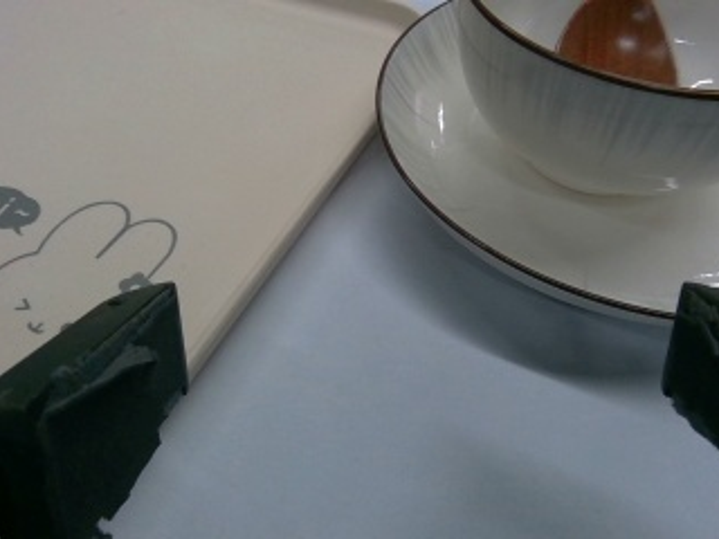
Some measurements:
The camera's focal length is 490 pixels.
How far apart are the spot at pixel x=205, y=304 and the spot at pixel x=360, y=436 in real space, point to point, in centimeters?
~6.7 centimeters

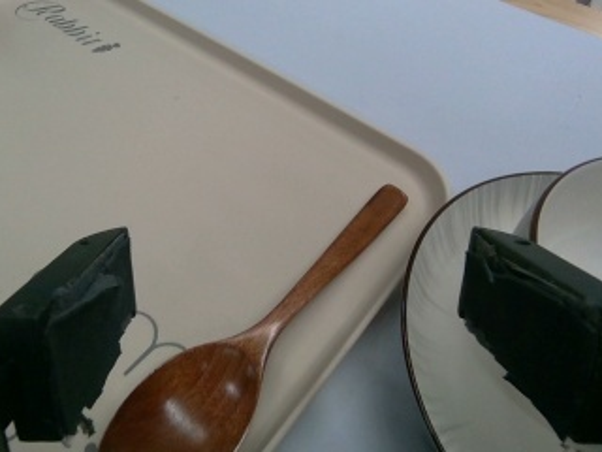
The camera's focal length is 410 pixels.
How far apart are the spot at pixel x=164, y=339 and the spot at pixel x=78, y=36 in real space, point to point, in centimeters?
~24.4 centimeters

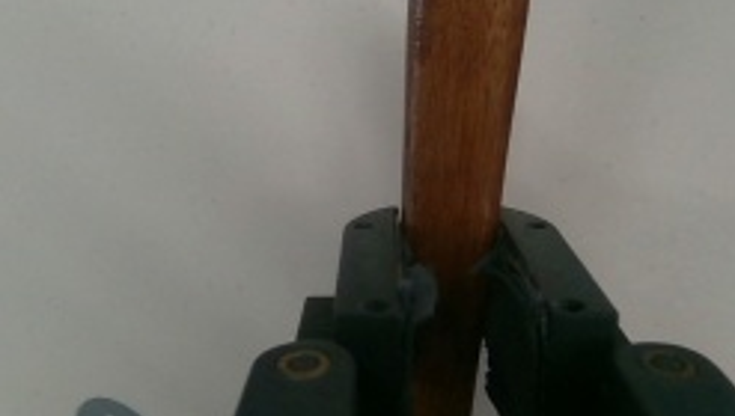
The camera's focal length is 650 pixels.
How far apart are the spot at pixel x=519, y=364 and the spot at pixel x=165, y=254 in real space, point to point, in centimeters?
~9.2 centimeters

